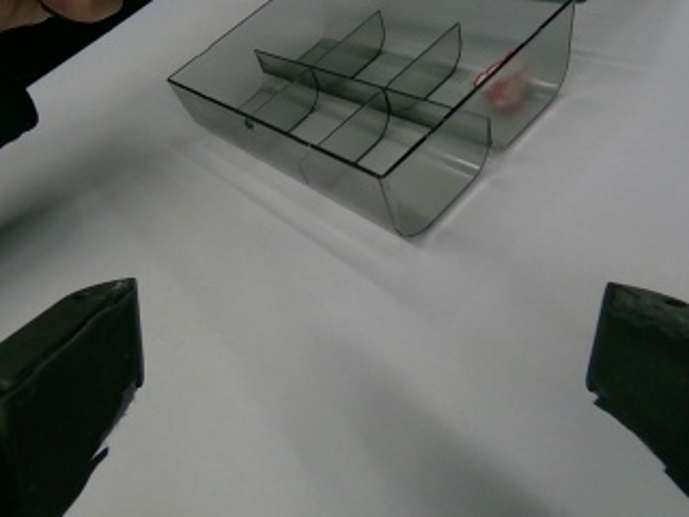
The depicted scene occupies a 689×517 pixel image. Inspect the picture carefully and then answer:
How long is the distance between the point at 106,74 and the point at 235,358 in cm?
37.6

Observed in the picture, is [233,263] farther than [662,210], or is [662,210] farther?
[233,263]

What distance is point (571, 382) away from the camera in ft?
0.506

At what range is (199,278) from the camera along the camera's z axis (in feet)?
0.767

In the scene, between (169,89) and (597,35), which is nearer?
(597,35)

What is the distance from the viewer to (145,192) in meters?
0.296

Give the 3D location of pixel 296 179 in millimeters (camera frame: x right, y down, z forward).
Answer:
(-27, -43, 254)

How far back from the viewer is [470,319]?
178 mm

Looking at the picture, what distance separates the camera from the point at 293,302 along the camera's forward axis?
0.207 m

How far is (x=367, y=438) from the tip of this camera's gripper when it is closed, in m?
0.075

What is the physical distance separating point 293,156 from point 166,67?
0.253 meters

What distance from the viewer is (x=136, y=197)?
29.6 cm

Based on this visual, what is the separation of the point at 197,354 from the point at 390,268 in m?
0.094

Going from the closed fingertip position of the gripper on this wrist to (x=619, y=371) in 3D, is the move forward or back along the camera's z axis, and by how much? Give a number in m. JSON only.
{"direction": "back", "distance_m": 0.040}

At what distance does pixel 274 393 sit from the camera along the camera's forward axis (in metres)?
0.183

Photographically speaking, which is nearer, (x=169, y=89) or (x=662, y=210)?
(x=662, y=210)

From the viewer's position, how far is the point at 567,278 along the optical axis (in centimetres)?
17.6

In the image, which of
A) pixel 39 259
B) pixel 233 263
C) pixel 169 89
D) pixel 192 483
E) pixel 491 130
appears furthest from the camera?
pixel 169 89

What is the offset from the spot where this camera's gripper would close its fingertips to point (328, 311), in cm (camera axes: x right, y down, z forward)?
(-0.9, 1.6, 8.6)

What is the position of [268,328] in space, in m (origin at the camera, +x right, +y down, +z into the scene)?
(-0.034, 0.030, 0.203)

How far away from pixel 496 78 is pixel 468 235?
63 mm

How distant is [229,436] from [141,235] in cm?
14.4

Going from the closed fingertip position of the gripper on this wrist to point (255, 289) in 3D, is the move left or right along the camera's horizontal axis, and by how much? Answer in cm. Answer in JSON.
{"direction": "left", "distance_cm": 4.4}

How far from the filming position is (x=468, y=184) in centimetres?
21.6

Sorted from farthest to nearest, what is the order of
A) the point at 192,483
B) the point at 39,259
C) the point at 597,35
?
the point at 39,259
the point at 597,35
the point at 192,483

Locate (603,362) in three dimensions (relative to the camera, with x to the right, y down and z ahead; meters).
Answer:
(0.041, 0.016, 0.076)

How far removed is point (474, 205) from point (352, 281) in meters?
0.063
